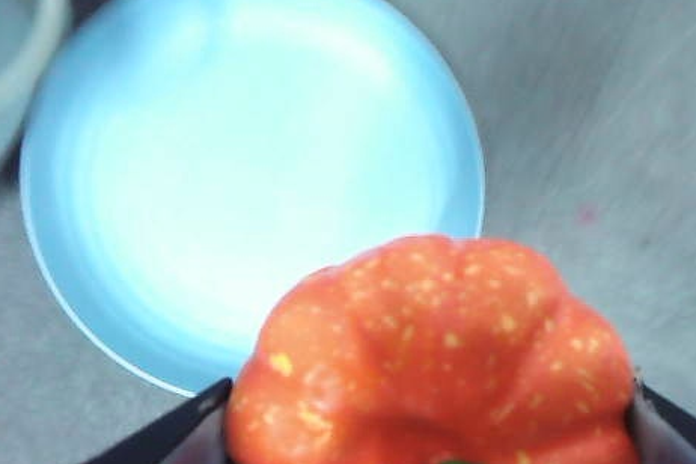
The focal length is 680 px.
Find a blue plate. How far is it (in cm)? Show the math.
Pixel: (247, 124)
Edges: (39, 264), (427, 39)
Span in pixels = sqrt((427 - 39)^2 + (264 - 39)^2) = 449 px
True span ≈ 19.8 cm
Depth = focal length * true span / span in pixels = 680 * 19.8 / 449 = 30.0 cm
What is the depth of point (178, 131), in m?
0.316
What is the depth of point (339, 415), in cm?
10.9
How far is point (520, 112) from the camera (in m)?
0.356
